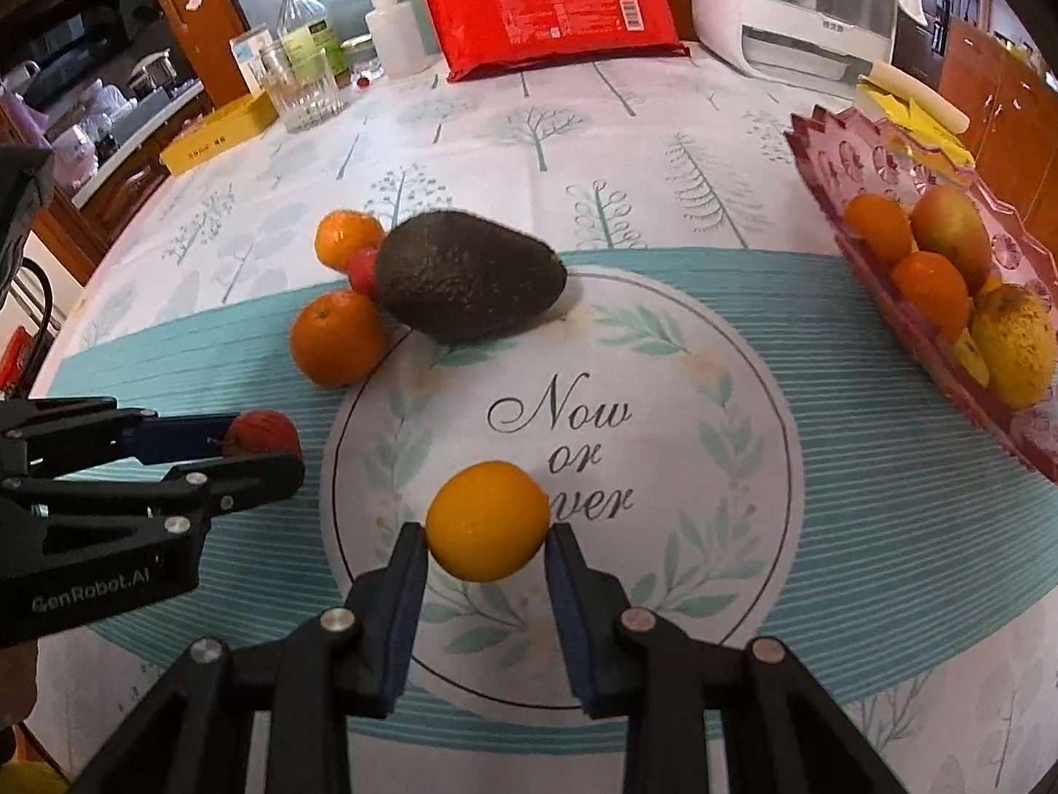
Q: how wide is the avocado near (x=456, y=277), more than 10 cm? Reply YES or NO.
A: NO
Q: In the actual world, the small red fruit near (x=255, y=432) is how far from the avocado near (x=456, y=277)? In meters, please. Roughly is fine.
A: 0.10 m
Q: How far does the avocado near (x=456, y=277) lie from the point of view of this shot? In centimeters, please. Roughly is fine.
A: 17 cm
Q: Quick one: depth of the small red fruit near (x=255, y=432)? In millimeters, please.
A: 162 mm
